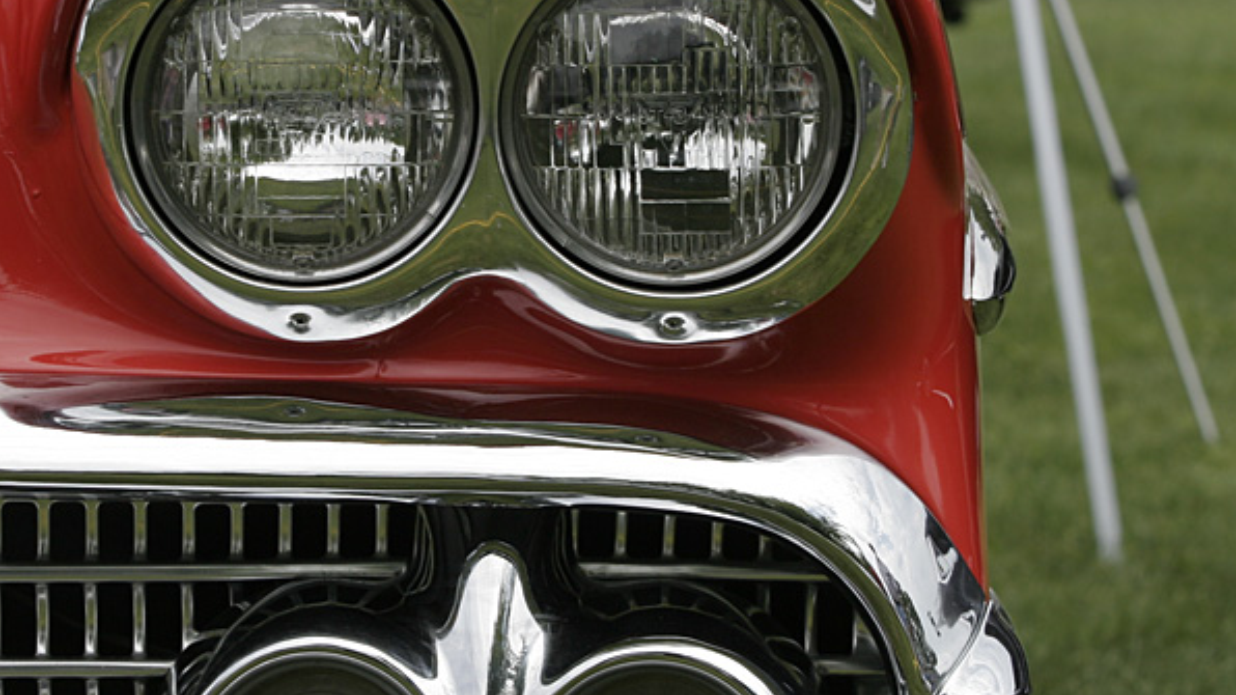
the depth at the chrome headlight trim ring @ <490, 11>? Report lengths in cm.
approximately 151 centimeters
